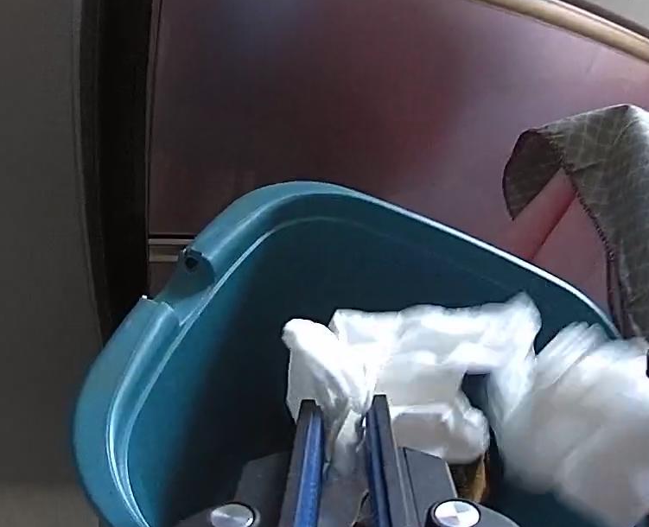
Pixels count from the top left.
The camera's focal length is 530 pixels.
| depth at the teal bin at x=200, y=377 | 21.6 centimeters. |
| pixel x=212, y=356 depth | 22.4 centimeters. |
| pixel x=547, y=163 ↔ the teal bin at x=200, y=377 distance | 30.5 centimeters. |
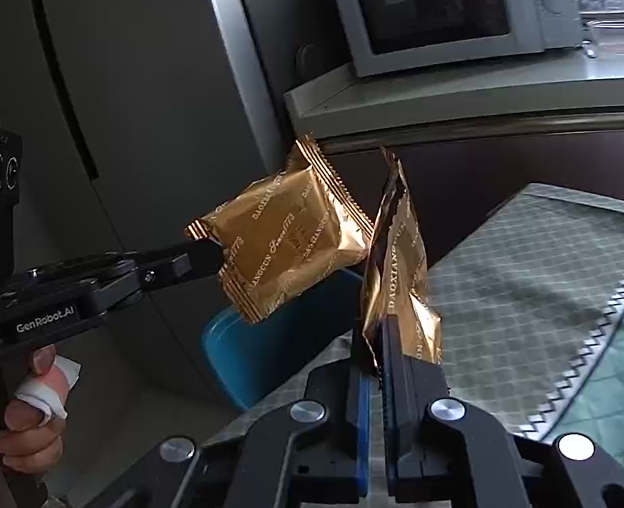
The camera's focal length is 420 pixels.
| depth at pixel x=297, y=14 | 69.8 centimeters. |
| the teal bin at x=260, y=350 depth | 51.2 centimeters. |
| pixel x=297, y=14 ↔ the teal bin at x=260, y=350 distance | 60.5 centimeters. |
